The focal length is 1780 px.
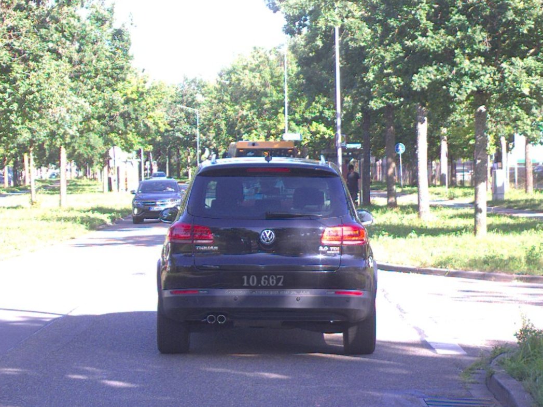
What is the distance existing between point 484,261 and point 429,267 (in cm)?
95

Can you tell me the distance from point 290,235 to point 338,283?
55 centimetres

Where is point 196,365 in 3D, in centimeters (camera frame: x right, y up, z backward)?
(-60, -128, -1419)

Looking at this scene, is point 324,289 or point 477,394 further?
point 324,289

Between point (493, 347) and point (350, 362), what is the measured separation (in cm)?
187

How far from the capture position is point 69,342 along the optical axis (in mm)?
16122

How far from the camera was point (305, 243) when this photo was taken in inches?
546

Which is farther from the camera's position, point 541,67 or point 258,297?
point 541,67

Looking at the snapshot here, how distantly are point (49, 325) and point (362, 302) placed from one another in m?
4.93

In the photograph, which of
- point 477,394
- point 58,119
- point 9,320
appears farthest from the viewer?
point 58,119

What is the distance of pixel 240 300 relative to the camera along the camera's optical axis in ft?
45.7

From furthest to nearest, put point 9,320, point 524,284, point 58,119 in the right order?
point 58,119 > point 524,284 > point 9,320

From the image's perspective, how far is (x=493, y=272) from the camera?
1070 inches

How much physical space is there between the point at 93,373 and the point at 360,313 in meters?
2.13

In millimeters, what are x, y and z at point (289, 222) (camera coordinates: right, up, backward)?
(135, -146, -13834)

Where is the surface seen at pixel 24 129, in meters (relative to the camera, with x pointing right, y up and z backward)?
(-7.69, 2.27, -55.40)

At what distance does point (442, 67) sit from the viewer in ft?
112

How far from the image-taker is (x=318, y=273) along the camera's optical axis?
546 inches

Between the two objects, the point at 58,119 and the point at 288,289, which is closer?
the point at 288,289

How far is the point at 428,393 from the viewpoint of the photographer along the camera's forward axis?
12565 mm

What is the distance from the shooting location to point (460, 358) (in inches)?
587

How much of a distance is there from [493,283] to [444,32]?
9836 millimetres

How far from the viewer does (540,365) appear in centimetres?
1294
